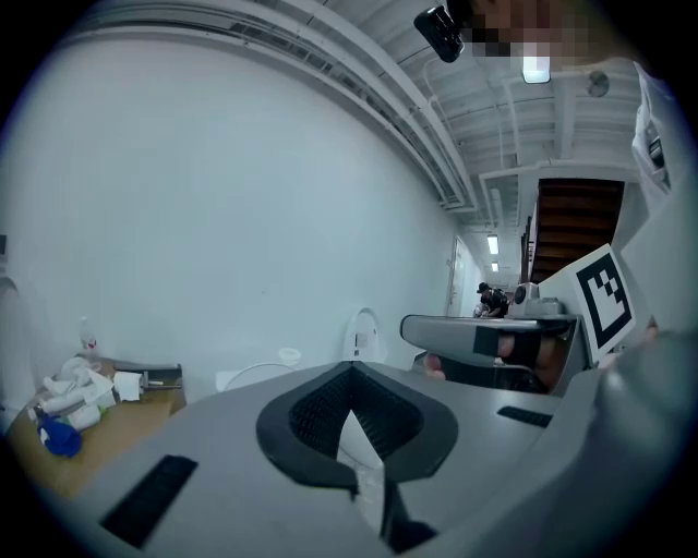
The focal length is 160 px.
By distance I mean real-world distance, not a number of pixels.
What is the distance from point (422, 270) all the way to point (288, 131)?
5.620 ft

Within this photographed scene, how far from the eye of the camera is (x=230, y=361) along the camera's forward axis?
0.639m

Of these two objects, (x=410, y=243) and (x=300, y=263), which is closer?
(x=300, y=263)

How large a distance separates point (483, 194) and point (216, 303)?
287.0 centimetres

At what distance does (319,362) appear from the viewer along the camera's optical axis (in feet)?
3.120

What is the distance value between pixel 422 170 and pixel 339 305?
1806 mm

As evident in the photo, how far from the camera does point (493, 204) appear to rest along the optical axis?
1.723 meters

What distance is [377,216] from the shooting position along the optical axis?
1214 millimetres

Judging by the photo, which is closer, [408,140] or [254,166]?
[254,166]

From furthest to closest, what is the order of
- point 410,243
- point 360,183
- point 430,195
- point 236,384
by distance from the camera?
point 430,195
point 410,243
point 360,183
point 236,384

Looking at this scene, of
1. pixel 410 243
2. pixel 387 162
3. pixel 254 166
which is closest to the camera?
pixel 254 166

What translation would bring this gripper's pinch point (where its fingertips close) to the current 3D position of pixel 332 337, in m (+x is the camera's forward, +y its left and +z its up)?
(0.895, 0.116, -0.310)

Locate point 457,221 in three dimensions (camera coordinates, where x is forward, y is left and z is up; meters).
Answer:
(2.546, -1.933, 1.041)

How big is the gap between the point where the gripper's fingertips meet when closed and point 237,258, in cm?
76.0

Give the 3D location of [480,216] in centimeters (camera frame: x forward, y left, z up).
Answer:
(222.2, -218.7, 106.4)

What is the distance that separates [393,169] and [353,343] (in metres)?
1.502

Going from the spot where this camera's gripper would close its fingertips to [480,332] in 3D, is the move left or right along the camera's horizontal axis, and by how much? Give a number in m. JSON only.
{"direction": "right", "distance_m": 0.080}

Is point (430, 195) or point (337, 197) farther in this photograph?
point (430, 195)

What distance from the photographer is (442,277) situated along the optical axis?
2.146m

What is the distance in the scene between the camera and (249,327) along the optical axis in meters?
0.700

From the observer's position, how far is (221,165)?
1.802ft

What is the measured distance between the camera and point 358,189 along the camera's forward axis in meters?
1.077

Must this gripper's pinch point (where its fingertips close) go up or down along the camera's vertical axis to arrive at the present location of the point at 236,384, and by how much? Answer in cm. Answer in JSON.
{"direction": "down", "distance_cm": 29.7}

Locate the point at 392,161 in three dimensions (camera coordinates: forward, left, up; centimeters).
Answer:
(130.7, -39.6, 109.4)

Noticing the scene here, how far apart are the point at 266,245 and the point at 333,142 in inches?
32.77

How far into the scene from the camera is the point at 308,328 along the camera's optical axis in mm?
900

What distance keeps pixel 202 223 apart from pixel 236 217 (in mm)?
151
